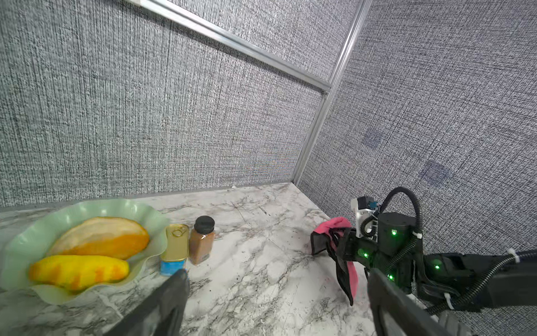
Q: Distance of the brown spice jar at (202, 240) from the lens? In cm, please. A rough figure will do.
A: 41
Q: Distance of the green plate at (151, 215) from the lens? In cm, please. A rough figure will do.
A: 45
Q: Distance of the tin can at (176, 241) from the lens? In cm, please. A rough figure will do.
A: 42
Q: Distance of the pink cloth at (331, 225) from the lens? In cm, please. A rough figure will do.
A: 49
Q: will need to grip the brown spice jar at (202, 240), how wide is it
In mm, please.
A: 52
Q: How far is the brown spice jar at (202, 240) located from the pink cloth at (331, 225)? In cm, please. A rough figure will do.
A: 32
